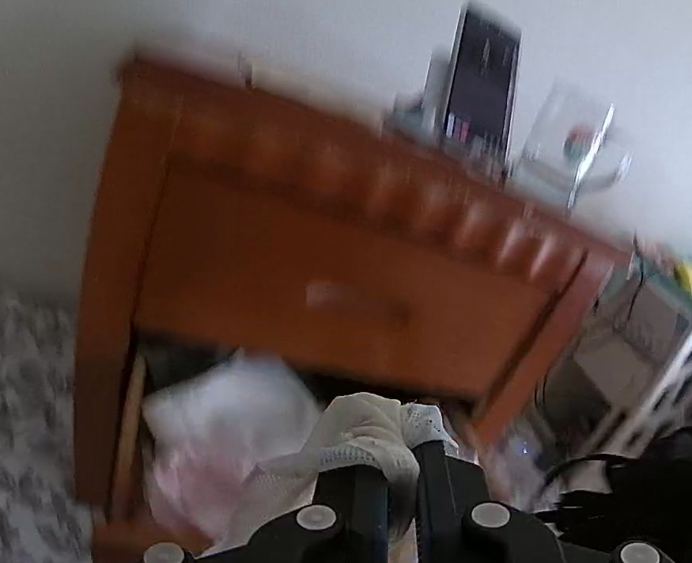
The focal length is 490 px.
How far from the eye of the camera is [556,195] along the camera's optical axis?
477mm

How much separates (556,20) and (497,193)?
0.529m

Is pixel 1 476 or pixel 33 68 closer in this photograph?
pixel 1 476

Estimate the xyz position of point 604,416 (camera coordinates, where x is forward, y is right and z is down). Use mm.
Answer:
(900, 548, 287)

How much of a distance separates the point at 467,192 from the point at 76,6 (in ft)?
1.987

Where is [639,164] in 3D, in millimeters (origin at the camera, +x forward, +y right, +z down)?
(830, 586, -243)

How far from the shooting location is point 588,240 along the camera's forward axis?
1.333 ft

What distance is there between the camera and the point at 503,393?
1.649 feet

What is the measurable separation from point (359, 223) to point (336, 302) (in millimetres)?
74

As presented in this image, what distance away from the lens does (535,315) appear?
0.463m

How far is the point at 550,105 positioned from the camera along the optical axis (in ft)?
1.537

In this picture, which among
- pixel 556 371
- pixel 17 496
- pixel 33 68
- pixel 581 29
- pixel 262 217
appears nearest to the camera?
pixel 262 217

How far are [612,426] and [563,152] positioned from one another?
0.645 metres

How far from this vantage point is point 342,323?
1.384ft

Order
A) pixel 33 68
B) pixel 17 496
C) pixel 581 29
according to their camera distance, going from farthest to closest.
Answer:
1. pixel 581 29
2. pixel 33 68
3. pixel 17 496

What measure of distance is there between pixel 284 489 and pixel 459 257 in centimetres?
33.2

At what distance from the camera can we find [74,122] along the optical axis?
0.613 meters

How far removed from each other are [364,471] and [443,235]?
12.75 inches

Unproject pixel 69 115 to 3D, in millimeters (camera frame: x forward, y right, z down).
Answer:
(607, -415, -246)

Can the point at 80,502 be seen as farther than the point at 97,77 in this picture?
No

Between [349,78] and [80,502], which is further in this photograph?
[349,78]

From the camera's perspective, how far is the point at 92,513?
18.24 inches

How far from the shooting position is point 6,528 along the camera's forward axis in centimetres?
38.7
